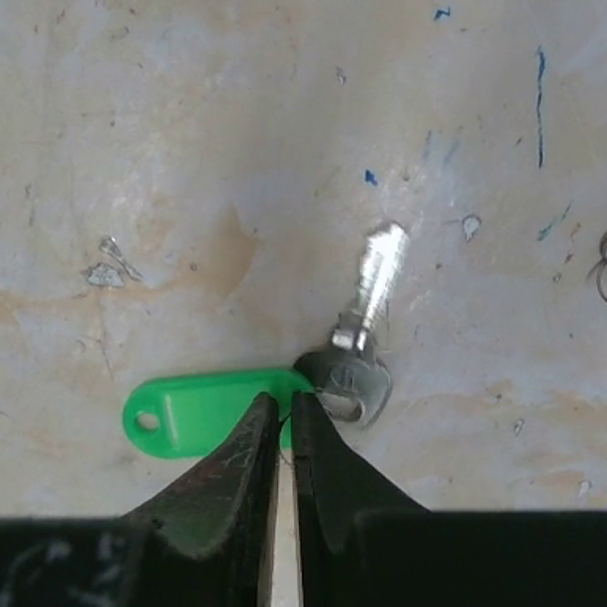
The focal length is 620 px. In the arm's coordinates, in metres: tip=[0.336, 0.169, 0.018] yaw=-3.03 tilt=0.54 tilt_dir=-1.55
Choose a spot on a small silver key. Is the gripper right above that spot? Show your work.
Small silver key: at (351, 381)
Where the gripper would land: (287, 393)
Error right in the picture ≈ 0.015 m
Error up in the picture ≈ 0.003 m
Picture right, in the arm's axes = (cos(yaw), sin(yaw)) = (cos(-3.03), sin(-3.03)) = (-0.994, -0.111)
Picture up, in the arm's axes = (-sin(yaw), cos(yaw)) = (0.111, -0.994)
Move = error right × picture right + error up × picture up = 0.015 × (-0.994, -0.111) + 0.003 × (0.111, -0.994) = (-0.015, -0.005) m
Target = tip + move = (0.336, 0.169) + (-0.015, -0.005) = (0.321, 0.164) m
Length of the move = √((-0.015)² + (-0.005)²) = 0.016 m
Lined up (within 0.02 m)? 0.016 < 0.02, so yes
